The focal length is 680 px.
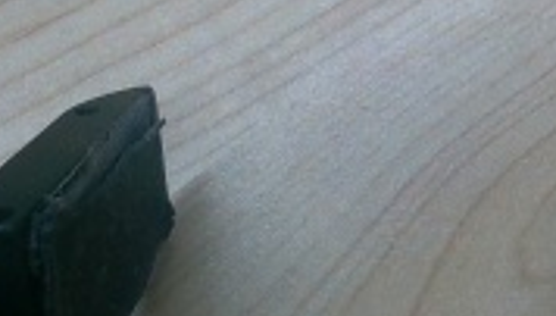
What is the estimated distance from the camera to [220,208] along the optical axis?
0.353ft

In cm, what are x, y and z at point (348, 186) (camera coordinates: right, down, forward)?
(1.1, 0.4, 10.6)

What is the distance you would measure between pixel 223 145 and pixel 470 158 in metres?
0.040

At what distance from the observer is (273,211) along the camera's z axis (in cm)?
10.6

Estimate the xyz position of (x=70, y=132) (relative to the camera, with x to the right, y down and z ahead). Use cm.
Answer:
(-2.4, -0.3, 8.4)

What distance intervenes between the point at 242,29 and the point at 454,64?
0.038 m

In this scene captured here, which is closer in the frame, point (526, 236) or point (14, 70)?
point (526, 236)

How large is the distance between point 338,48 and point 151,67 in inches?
1.27

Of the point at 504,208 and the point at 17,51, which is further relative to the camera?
the point at 17,51

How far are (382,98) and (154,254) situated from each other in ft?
0.145

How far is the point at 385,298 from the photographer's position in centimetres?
9.8

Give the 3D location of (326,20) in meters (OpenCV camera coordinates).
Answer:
(0.009, -0.024, 0.120)

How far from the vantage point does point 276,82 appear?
0.116 meters

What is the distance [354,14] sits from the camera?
0.120 m

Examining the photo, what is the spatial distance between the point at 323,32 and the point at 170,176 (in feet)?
0.118

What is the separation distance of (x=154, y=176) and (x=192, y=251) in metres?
0.018

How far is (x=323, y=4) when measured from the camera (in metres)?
0.121

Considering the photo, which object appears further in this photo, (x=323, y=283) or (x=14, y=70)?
(x=14, y=70)

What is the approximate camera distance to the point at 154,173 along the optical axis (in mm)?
92

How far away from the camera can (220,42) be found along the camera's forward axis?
0.120 meters

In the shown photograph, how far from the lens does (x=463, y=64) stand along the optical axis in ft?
0.370
